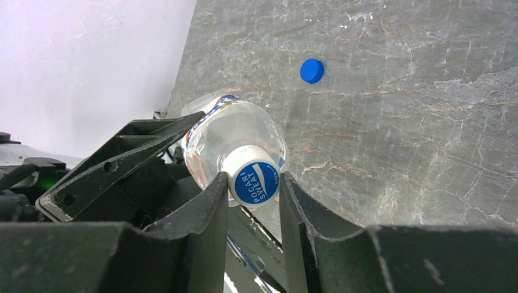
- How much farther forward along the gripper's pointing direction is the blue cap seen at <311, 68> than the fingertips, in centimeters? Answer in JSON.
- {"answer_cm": 20.3}
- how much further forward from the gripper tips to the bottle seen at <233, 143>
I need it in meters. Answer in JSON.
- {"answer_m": 0.024}
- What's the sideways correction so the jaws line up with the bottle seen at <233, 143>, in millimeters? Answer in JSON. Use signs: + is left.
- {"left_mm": 14}
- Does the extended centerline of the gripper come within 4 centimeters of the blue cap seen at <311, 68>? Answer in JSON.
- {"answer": false}
